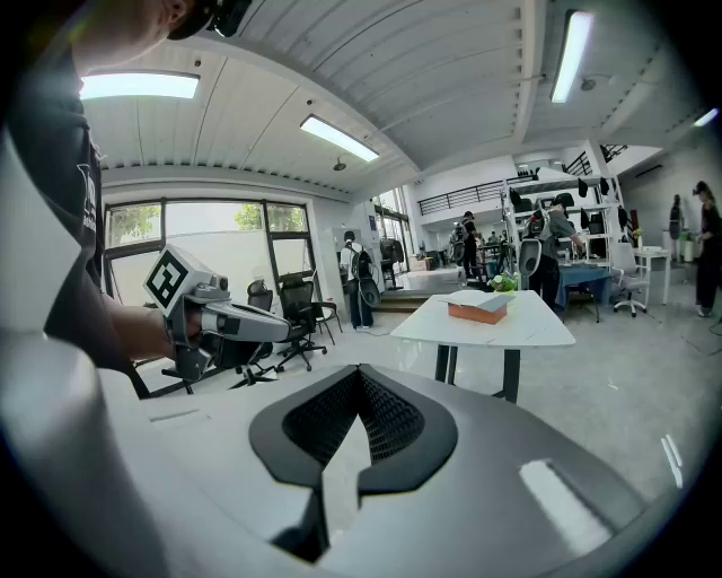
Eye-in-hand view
How far away from the viewer does point x=223, y=270 sit?
Approximately 2.27 m.
How far does point x=352, y=222 lie from the point of view of this shot?
Point x=352, y=222 sits about 4.26 m away.
Give me the range from the camera to point x=216, y=193.
Around 2.00 m.
How much more distant than point x=290, y=305 is point x=454, y=202?
Around 3.76 m deeper.
Estimate depth: point x=349, y=252.
The camera is 2.71 m from point x=349, y=252.
camera to point x=332, y=299 distance pls
Estimated at 3.49 m.
If you stretched a string from point x=223, y=270 straight to point x=349, y=252, how long would it be?
Straight line: 2.06 m.
